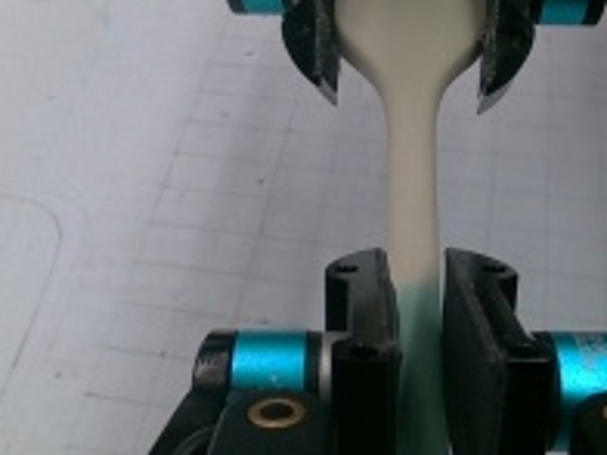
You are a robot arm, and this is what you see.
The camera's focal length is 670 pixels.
Q: The point at (x=233, y=184) is how far from the camera? Use a full sentence.
A: The picture puts the point at (x=233, y=184) at a depth of 302mm.
Q: How far into the scene is the point at (x=401, y=47), counting from the camera? Use a full sentence.
A: The depth of the point at (x=401, y=47) is 125mm.
Q: How far away does the point at (x=240, y=112) sit from the point where this was shot? Use a full sentence.
A: The z-distance from the camera to the point at (x=240, y=112) is 326mm.
Q: Are the camera and the point at (x=171, y=329) separated by more than 200mm? Yes or no?
A: yes
Q: Check whether the distance from the camera to the point at (x=422, y=150) is below 51mm. Yes or no?
A: no
Q: Which is nearest the camera out of the point at (x=140, y=177) and the point at (x=342, y=360)? Use a full sentence.
A: Looking at the point at (x=140, y=177) and the point at (x=342, y=360), the camera sits closer to the point at (x=342, y=360).
